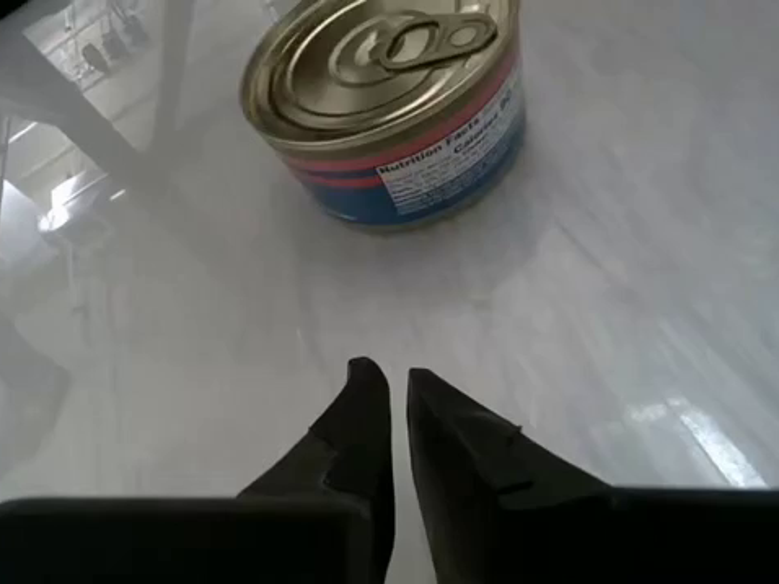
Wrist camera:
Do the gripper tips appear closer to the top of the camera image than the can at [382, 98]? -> No.
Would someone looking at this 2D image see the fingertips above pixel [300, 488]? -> Yes.
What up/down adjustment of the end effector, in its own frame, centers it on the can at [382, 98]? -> Up 56 millimeters.
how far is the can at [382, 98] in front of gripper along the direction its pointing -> 49 millimeters.
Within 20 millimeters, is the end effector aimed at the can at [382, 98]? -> No.
